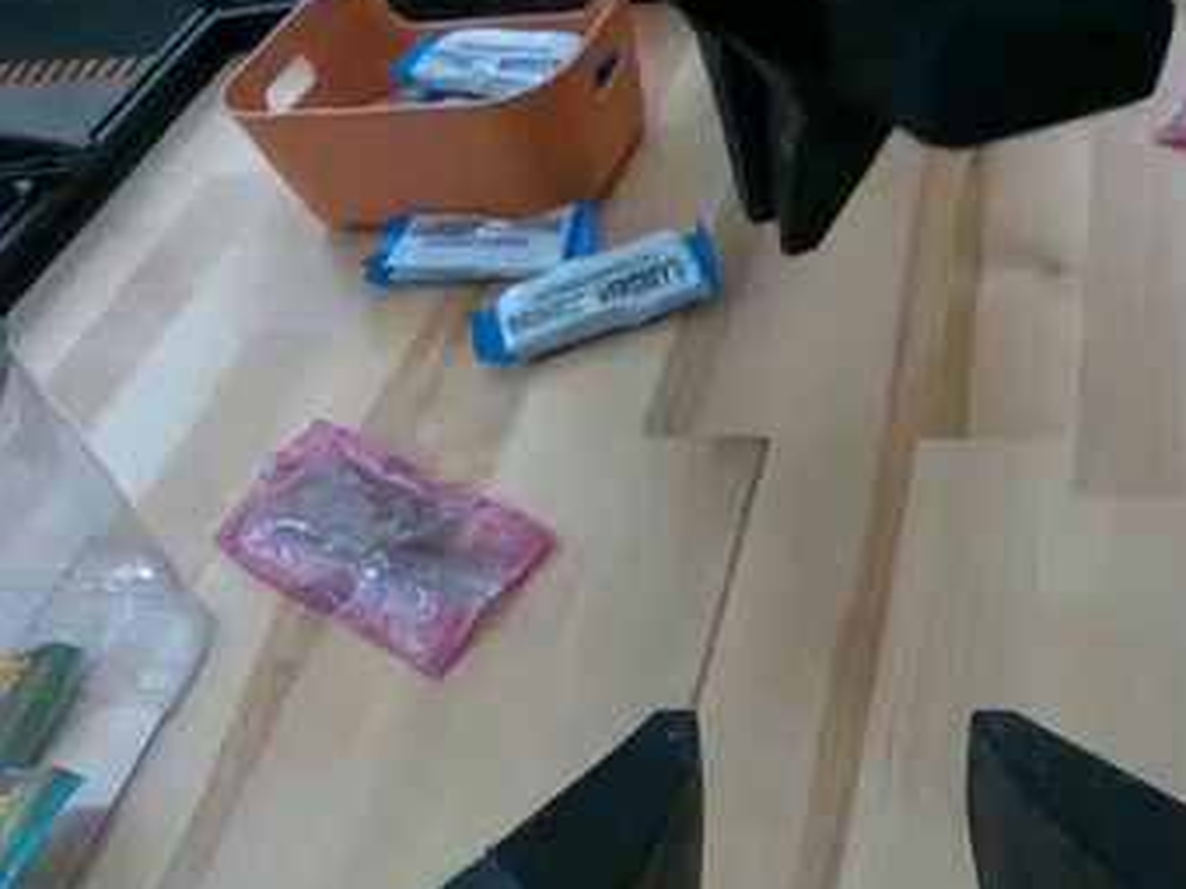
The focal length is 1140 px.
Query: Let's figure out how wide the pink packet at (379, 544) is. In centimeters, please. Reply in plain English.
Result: 5.3 centimeters or so.
